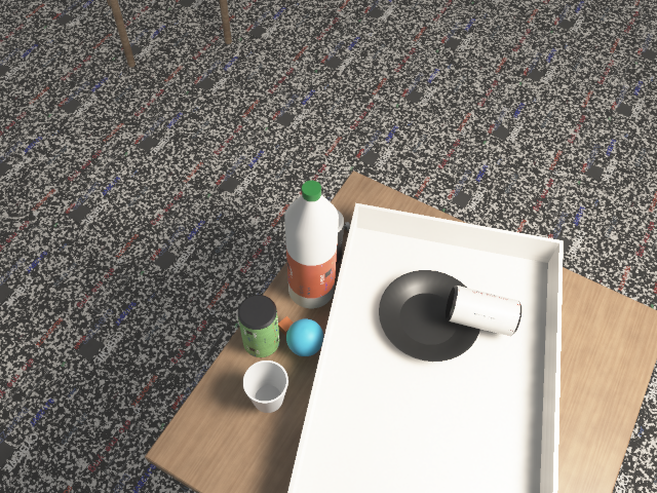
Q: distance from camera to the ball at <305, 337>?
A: The depth is 1.16 m.
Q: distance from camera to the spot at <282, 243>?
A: The depth is 2.12 m.
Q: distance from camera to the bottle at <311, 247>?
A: The depth is 1.09 m.
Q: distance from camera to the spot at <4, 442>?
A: The depth is 1.76 m.
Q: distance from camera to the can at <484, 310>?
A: The depth is 1.17 m.
